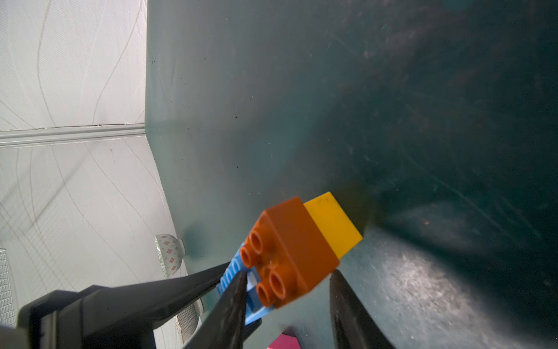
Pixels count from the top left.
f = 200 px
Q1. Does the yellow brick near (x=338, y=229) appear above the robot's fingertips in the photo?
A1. yes

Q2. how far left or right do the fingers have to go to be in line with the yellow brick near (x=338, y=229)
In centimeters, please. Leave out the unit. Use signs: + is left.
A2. -2.9

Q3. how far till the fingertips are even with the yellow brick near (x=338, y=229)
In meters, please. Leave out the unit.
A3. 0.019

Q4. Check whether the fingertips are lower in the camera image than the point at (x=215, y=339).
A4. no

